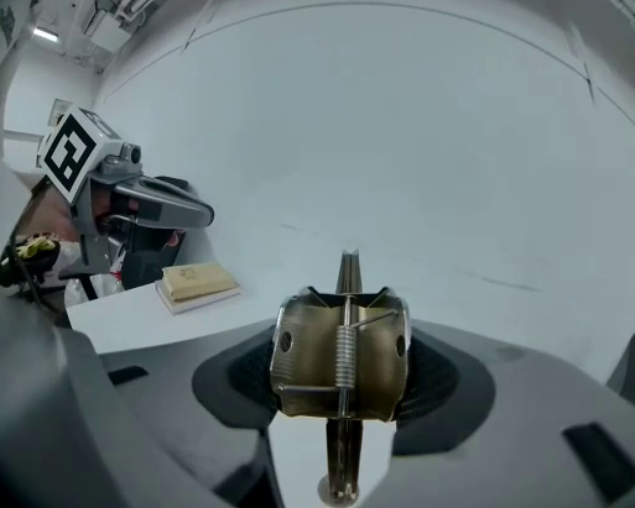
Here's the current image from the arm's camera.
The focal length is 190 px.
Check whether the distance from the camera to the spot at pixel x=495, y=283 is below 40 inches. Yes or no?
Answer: Yes
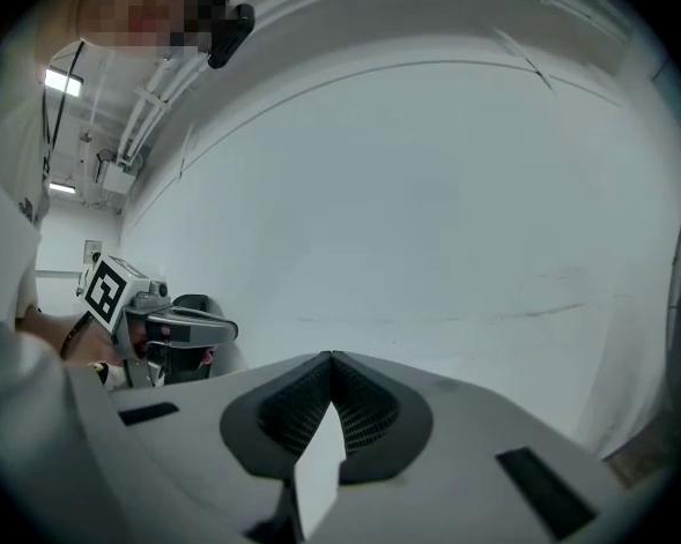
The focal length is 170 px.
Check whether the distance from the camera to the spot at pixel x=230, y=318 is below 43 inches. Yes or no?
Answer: Yes
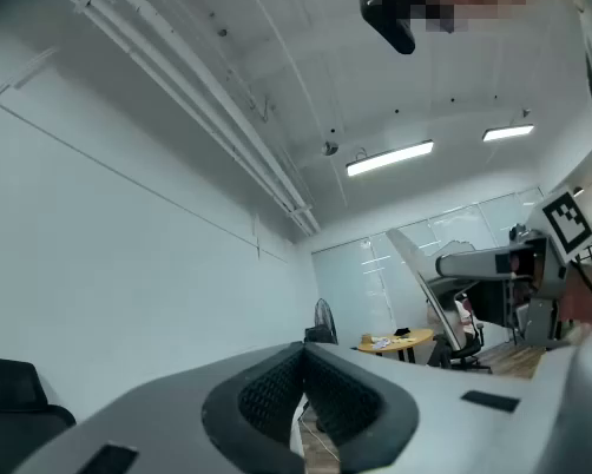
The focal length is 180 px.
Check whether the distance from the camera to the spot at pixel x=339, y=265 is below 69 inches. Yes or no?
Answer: No
